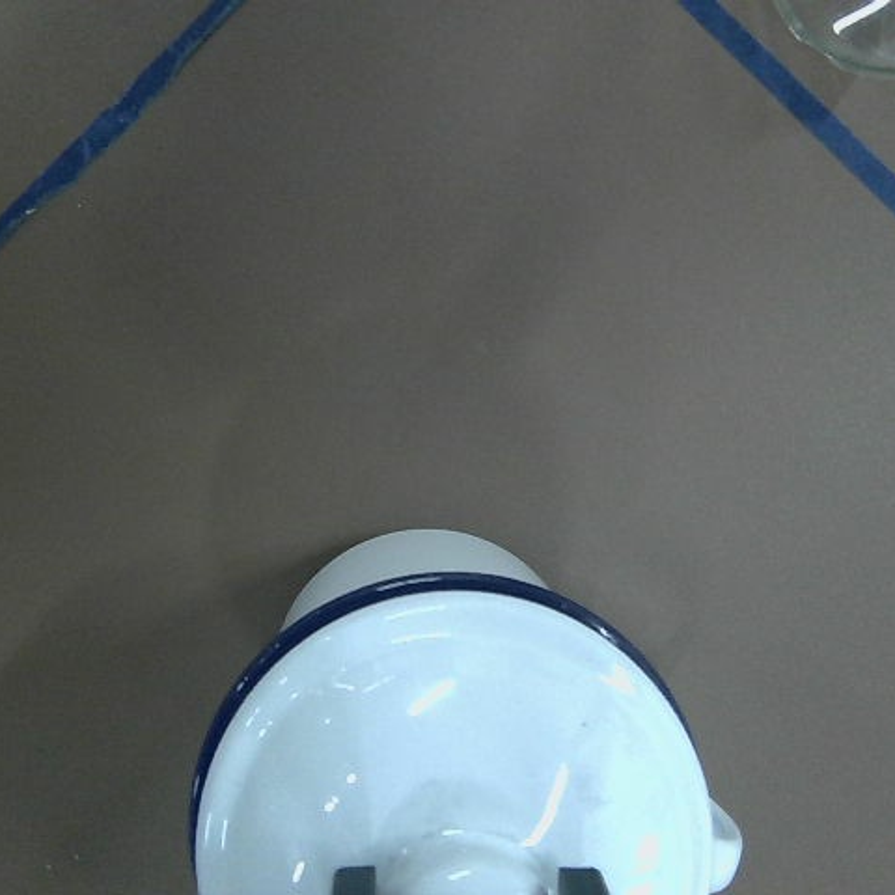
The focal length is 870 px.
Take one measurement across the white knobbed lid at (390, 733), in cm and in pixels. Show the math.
Actual span: about 10.4 cm
Endpoints: (209, 733), (687, 733)
Apparent span = 687 - 209 = 478 px
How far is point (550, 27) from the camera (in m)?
0.291
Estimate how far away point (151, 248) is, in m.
0.287
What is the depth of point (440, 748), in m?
0.169
